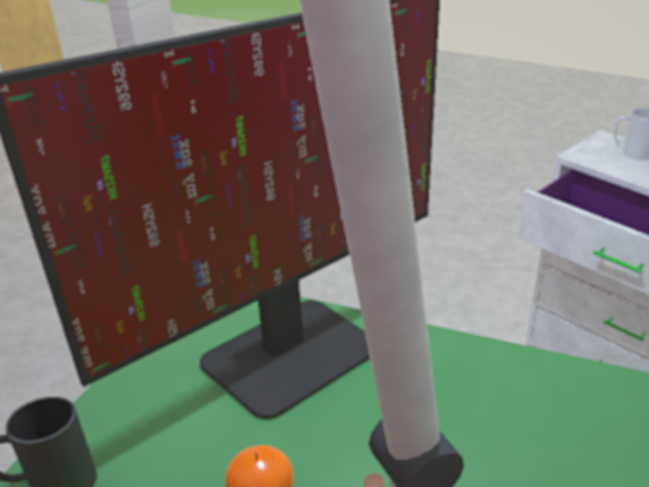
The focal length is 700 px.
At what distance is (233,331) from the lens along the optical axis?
1.095 metres

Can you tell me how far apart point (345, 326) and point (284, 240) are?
213 mm

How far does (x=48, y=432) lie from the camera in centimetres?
86.3

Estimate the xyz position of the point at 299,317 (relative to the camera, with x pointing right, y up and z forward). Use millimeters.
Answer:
(-34, -107, 1025)

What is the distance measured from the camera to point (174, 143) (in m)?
0.771

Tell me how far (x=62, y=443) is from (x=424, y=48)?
0.655m

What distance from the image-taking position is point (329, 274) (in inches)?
108.67

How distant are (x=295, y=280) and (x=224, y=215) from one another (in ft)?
0.545

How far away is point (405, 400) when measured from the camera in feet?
1.863

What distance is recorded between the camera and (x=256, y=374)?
996 millimetres

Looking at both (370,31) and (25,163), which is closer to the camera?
(370,31)

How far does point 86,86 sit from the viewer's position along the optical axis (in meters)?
0.690

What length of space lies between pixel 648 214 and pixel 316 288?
51.85 inches

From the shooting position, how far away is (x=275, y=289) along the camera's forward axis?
3.135ft

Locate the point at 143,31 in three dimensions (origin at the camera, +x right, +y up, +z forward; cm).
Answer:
(-43.2, 51.4, 184.1)
